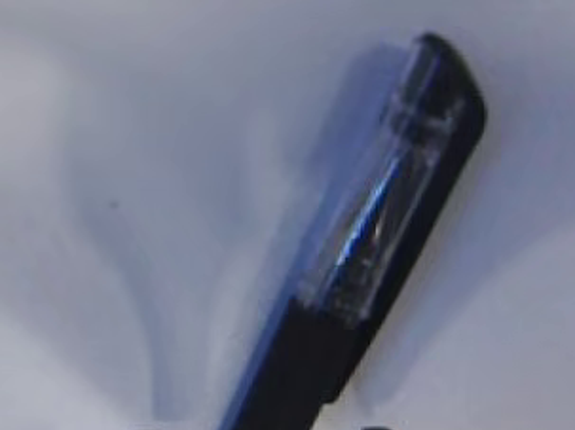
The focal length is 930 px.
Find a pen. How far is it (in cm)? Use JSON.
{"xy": [403, 175], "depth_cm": 11.7}
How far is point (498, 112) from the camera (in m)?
0.12
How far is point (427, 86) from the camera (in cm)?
11.4
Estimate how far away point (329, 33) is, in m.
0.12
